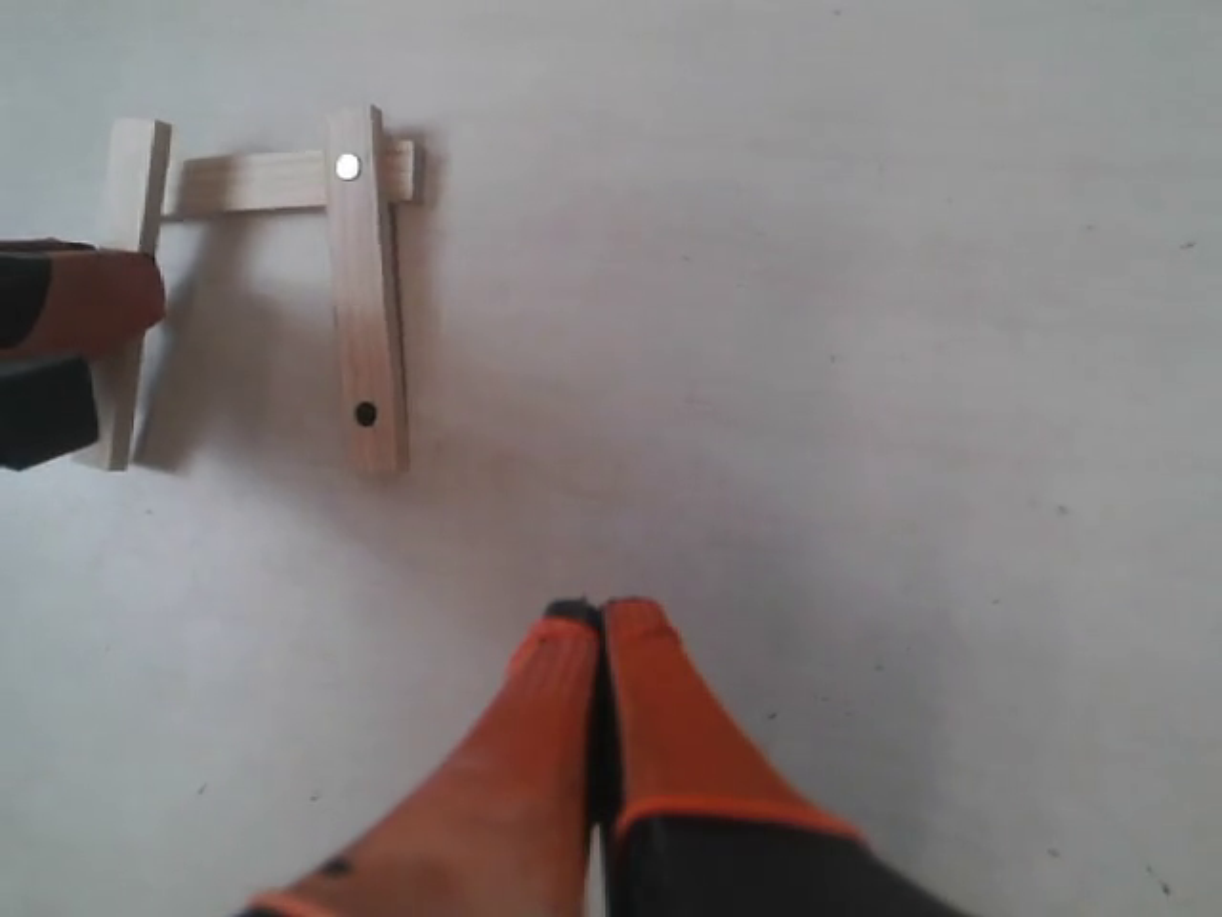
Measure longest side of the pale wooden stick at pixel (358, 211). No need to be exact. Write numbers in words.
=> four inches
i need the depth for the pale wooden stick at pixel (358, 211)
No need to be exact. Write numbers in words.
=> eleven inches
